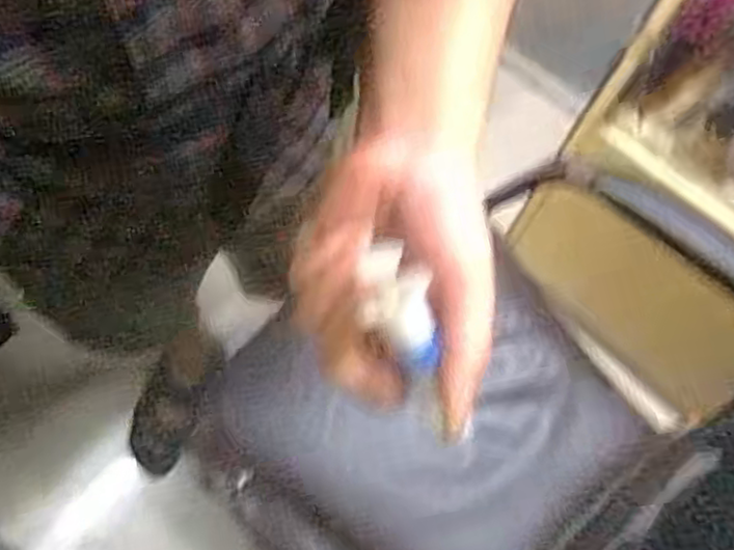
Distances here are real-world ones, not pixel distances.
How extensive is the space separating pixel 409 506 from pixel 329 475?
101 millimetres

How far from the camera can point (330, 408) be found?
34.57 inches

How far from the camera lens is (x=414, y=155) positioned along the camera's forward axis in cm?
35.4

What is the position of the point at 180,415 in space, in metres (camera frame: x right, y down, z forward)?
(-0.347, 0.257, 1.260)

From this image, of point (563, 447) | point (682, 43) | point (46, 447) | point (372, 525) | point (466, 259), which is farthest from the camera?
point (46, 447)

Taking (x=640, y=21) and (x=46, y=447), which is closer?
(x=640, y=21)

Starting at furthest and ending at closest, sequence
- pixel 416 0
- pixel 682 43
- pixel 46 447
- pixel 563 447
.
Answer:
pixel 46 447
pixel 682 43
pixel 563 447
pixel 416 0

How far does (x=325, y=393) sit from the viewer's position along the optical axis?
87.9cm

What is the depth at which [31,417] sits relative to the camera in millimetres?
1192

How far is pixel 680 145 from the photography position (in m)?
1.072

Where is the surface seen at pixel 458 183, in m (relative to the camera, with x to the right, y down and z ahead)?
(0.040, -0.044, 0.349)

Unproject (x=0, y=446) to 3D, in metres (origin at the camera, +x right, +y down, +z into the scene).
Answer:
(-0.635, 0.299, 1.143)

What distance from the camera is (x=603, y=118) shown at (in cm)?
108.7

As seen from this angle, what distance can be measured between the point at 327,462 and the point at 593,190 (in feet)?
1.475

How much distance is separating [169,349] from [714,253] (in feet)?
2.855

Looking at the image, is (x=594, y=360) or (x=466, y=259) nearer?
(x=466, y=259)

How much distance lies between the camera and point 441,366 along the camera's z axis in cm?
32.8

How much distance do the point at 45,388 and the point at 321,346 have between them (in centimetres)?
106.6

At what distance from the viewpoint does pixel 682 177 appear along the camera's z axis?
1.082 metres

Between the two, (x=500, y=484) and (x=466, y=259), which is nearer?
(x=466, y=259)

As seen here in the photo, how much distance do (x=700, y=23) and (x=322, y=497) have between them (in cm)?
78.2

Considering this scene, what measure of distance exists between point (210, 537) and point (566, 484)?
0.663 meters

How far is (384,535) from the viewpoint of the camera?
0.834 m
